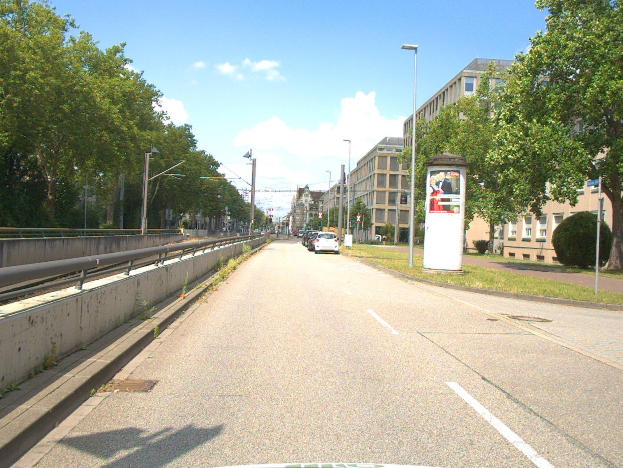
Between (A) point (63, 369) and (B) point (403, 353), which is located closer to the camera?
(A) point (63, 369)

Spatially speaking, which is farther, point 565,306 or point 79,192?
point 79,192

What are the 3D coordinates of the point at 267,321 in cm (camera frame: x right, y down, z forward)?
(-78, 148, 1113)

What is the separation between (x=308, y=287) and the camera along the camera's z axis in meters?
18.1

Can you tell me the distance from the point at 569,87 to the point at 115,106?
4111 centimetres

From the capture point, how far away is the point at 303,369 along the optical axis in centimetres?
736

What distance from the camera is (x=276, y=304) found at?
13.7 meters

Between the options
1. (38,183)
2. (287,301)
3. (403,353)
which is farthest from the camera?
(38,183)

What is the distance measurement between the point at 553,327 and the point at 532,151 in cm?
1885

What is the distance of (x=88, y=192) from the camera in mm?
74325

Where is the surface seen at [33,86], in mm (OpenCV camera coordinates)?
(-17985, -9072, 40348)

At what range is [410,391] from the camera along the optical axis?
639cm

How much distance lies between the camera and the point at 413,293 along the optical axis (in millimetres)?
17412

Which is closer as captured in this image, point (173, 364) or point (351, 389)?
point (351, 389)

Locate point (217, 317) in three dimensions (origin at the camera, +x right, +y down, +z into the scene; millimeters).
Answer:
(-1737, 1456, 11562)

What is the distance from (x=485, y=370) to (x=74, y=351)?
471 cm

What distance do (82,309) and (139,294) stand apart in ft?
9.51

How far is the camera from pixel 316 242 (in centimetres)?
4429

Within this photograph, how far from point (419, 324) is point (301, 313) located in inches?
92.6

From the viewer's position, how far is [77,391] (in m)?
5.52

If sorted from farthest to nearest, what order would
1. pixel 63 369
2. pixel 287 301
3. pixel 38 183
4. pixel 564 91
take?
pixel 38 183
pixel 564 91
pixel 287 301
pixel 63 369

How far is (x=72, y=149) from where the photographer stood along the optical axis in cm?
5801

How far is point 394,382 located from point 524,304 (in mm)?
10617
